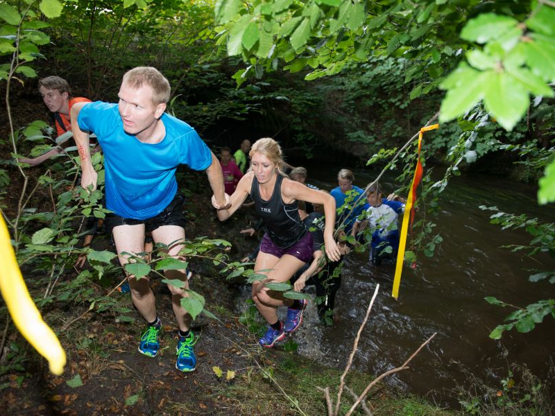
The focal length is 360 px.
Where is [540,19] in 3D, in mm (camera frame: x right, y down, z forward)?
(586, -420, 814)

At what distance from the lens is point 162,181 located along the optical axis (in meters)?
2.87

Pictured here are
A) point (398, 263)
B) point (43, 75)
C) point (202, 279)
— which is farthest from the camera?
point (43, 75)

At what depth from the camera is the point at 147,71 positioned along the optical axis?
8.21 ft

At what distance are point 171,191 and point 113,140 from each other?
0.61 m

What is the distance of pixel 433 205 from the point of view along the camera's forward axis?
3.25 m

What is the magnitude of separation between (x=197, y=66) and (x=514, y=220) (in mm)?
4651

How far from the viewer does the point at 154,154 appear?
8.81ft

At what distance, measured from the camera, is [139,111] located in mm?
2475

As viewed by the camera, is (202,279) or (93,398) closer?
(93,398)

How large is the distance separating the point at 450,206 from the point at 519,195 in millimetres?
3549

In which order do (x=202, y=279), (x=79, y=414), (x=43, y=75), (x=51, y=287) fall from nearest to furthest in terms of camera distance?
(x=79, y=414), (x=51, y=287), (x=202, y=279), (x=43, y=75)

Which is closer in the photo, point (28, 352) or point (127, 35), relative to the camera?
point (28, 352)

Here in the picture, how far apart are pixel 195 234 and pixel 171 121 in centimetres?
394

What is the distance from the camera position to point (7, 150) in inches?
217

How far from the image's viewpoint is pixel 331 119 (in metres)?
15.6

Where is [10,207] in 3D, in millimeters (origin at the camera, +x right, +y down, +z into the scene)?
(-3411, -4, 4608)

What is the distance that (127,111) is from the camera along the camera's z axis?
96.7 inches

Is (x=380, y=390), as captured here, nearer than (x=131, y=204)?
No

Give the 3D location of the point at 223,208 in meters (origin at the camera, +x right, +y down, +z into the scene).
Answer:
(-0.50, 0.00, 3.35)

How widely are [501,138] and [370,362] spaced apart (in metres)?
14.0

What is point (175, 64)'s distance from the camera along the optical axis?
7.49 metres

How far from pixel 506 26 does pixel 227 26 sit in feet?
5.36
